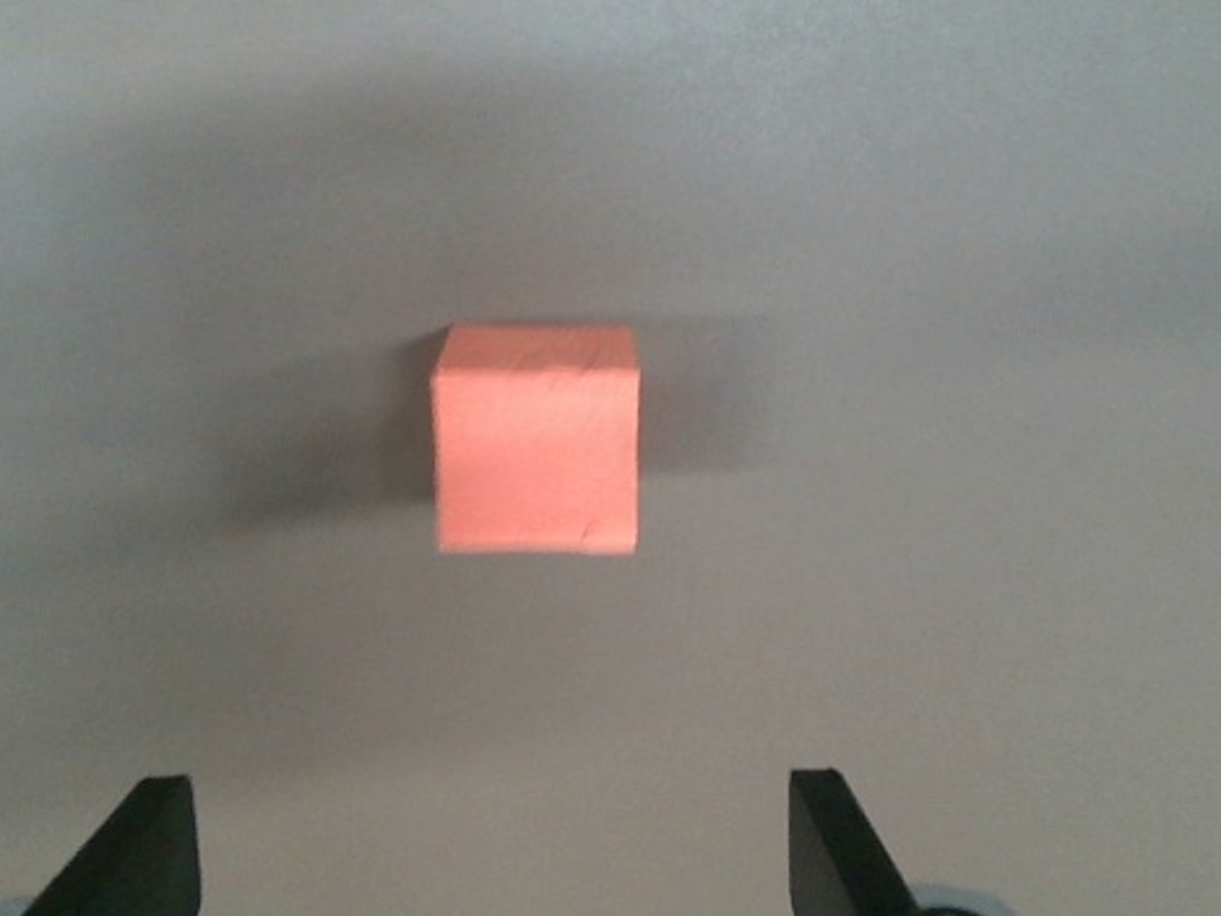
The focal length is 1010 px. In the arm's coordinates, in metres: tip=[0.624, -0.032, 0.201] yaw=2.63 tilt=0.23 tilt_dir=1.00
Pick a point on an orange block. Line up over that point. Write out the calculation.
Orange block: at (535, 443)
Where the gripper would land: (526, 448)
Error right in the image ≈ 0.003 m
Error up in the image ≈ 0.001 m
Image right, in the arm's axes = (cos(yaw), sin(yaw)) = (cos(2.63), sin(2.63)) = (-0.872, 0.490)
Image up, in the arm's axes = (-sin(yaw), cos(yaw)) = (-0.490, -0.872)
Move = error right * image right + error up * image up = 0.003 * (-0.872, 0.490) + 0.001 * (-0.490, -0.872) = (-0.003, 0.001) m
Goal = tip + move = (0.624, -0.032) + (-0.003, 0.001) = (0.621, -0.031) m
Length of the move = sqrt((-0.003)^2 + 0.001^2) = 0.003 m
Lined up before the move (within 0.02 m)? 0.003 < 0.02, so yes
